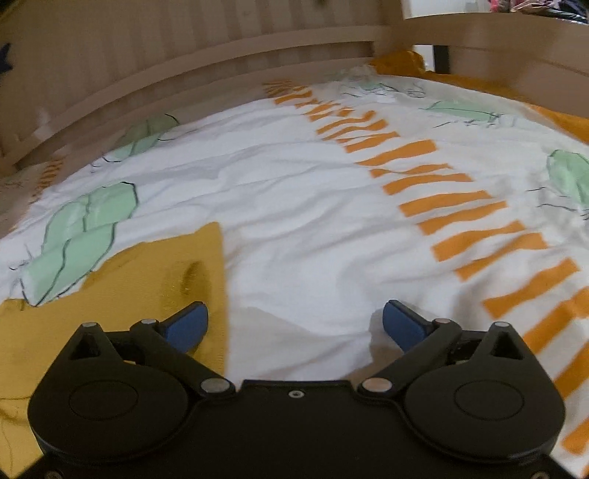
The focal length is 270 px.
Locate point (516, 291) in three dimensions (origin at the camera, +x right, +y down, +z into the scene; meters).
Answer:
(0.114, 0.026, 0.108)

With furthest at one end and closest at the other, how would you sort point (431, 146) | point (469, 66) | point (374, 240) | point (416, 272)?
point (469, 66), point (431, 146), point (374, 240), point (416, 272)

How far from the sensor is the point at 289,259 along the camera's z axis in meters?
0.179

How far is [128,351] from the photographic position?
75 mm

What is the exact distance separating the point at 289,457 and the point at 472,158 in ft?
0.971

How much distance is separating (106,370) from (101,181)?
0.555 metres

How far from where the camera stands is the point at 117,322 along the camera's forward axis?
5.85 inches

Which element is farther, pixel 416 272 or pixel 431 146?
pixel 431 146

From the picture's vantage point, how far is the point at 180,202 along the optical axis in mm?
270

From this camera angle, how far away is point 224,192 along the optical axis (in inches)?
10.57

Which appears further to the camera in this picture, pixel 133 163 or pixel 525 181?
pixel 133 163

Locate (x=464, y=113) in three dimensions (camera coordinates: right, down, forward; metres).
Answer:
(0.258, -0.198, 0.334)

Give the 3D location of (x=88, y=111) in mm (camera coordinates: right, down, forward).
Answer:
(-792, -495, 726)

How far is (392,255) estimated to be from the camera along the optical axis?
16.1 centimetres

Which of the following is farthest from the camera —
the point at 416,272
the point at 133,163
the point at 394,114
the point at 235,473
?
the point at 133,163

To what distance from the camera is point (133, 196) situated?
29.8 centimetres

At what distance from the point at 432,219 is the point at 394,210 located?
0.030m

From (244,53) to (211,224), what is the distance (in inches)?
34.33

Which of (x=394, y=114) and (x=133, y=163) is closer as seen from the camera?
(x=394, y=114)

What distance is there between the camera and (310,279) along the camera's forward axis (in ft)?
0.535

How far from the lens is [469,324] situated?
107mm

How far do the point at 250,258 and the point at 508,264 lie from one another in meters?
0.167

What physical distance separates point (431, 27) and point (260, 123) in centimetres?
71.0
